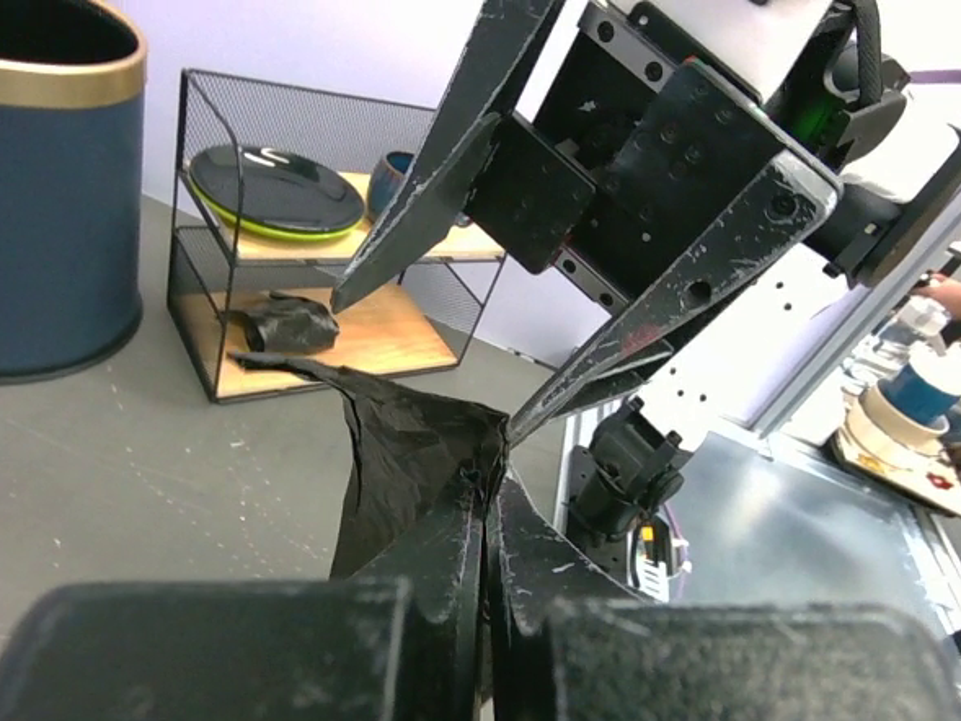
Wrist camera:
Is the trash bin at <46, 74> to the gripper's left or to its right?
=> left
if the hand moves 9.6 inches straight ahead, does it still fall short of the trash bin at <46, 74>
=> yes
